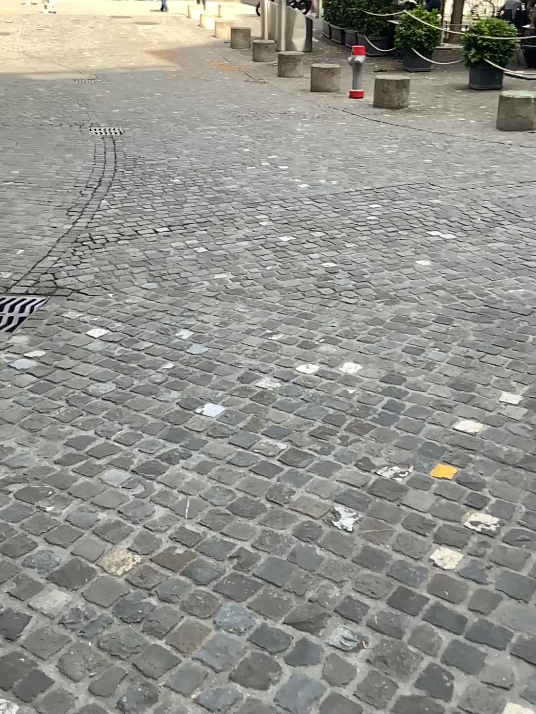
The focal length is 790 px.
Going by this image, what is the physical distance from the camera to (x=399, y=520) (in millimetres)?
2425

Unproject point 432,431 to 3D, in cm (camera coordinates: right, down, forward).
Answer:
(60, 27, 291)

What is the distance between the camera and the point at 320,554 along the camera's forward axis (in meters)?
2.30

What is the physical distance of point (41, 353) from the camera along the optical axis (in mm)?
3669

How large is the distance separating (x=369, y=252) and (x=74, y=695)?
11.6 feet

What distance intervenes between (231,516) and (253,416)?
2.12 ft

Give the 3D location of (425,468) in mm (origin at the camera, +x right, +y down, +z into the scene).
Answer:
(529, 375, 2679)

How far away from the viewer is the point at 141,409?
123 inches

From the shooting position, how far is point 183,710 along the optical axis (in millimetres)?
1805

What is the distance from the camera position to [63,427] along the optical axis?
9.85ft

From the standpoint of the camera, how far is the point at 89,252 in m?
5.01

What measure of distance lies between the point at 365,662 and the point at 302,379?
1.55 metres

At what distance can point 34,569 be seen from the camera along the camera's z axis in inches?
88.5

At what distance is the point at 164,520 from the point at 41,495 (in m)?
0.43

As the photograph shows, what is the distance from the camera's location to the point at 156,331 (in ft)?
12.7

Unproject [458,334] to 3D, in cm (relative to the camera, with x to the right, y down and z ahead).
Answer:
(90, -10, 371)

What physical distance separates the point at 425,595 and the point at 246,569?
49 centimetres

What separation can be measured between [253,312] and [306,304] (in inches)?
11.2
